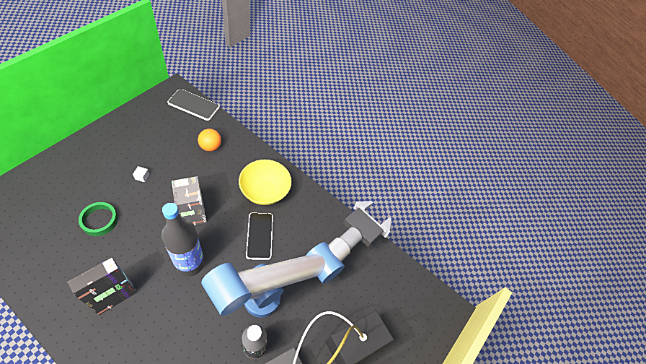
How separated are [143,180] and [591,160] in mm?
2484

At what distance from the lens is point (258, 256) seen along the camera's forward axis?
1.126m

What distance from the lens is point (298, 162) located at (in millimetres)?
2162

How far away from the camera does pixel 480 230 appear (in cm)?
208.4

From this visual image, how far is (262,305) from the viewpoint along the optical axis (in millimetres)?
952

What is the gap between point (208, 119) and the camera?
1365mm

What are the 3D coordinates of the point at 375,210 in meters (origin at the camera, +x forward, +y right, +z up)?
(2.064, 0.268, -0.144)

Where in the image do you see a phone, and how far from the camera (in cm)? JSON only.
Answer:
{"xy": [259, 236], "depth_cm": 115.9}

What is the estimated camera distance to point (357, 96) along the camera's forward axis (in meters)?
2.484

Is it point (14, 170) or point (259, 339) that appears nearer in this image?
point (259, 339)

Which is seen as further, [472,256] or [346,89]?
[346,89]

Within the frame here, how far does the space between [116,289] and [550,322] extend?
71.53 inches

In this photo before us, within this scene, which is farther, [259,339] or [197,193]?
[197,193]

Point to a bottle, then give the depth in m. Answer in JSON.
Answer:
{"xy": [182, 242], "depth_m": 0.919}

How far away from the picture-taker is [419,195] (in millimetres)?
2150

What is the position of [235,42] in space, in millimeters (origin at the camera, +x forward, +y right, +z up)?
(2570, -552, 878)

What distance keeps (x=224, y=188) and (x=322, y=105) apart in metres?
1.292

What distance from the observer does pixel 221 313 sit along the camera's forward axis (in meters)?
0.800

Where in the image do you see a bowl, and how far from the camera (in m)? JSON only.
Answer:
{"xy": [264, 182], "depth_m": 1.263}

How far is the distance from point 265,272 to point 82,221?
0.577m
